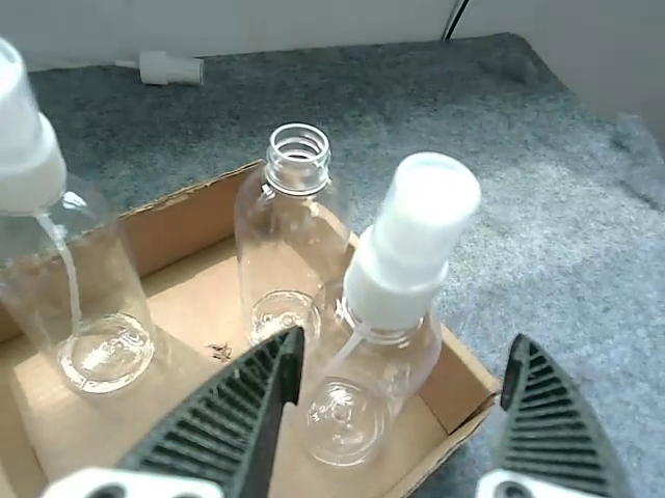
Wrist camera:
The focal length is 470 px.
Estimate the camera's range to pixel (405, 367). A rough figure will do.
5 in
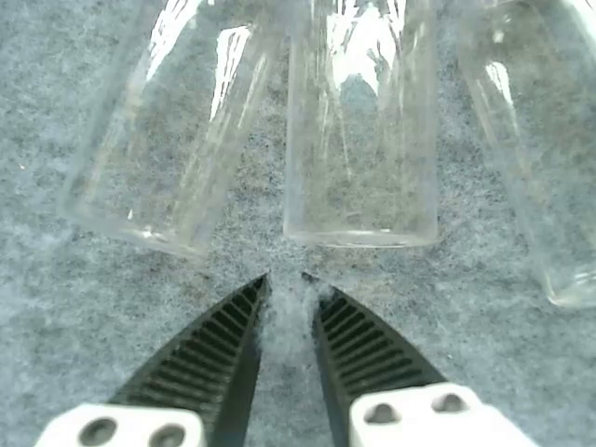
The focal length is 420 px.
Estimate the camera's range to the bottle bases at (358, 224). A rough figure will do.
5 in
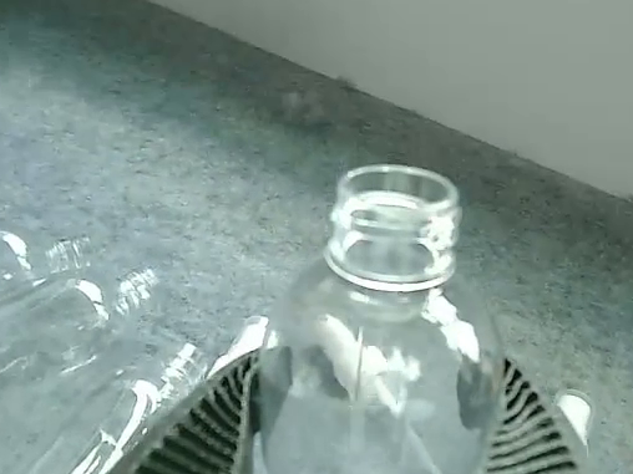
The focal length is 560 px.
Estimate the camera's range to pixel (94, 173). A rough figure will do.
13 in
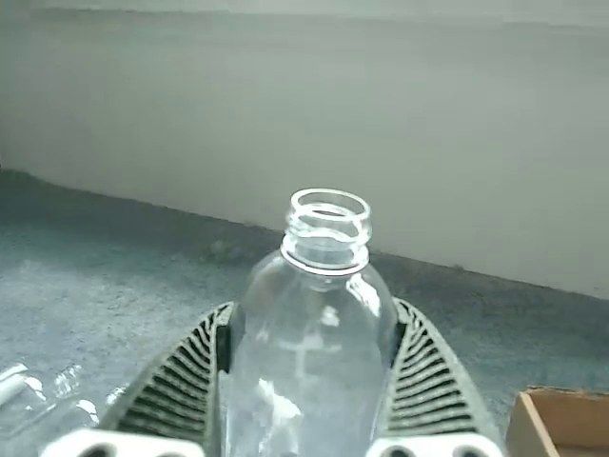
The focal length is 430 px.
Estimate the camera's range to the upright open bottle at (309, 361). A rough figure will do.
4 in
